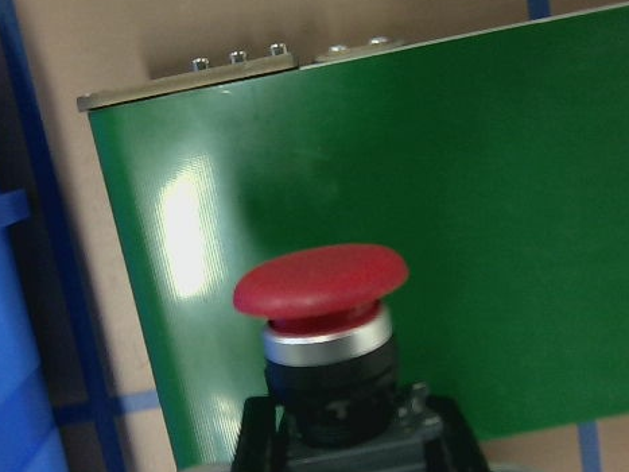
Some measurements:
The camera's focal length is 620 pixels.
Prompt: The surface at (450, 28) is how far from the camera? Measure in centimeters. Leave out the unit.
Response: 28.2

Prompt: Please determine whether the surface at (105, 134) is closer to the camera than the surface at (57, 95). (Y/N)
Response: Y

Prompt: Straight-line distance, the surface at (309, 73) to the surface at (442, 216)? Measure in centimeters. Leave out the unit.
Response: 7.2

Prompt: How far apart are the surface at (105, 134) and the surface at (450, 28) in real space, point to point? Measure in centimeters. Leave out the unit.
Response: 16.0

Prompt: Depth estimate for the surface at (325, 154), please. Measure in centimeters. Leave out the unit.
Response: 22.8

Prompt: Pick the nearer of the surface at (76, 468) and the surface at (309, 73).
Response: surface at (309, 73)

